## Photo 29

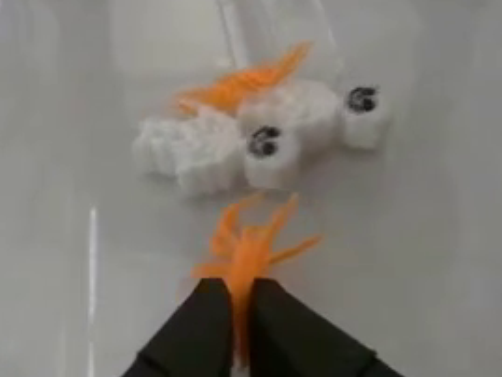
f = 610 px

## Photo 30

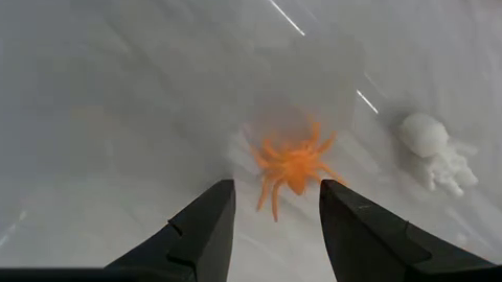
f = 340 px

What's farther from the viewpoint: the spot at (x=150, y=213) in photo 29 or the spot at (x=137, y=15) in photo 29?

The spot at (x=137, y=15) in photo 29

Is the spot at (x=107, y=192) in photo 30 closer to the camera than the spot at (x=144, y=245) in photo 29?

Yes

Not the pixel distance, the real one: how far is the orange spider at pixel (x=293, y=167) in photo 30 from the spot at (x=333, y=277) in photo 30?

2.1 inches

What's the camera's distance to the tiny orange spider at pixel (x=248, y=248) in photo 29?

4.7 inches

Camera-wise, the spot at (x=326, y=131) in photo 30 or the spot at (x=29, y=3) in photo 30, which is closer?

The spot at (x=29, y=3) in photo 30

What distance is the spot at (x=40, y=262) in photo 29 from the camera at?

4.7 inches

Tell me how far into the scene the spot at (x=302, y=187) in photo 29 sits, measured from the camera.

5.3 inches

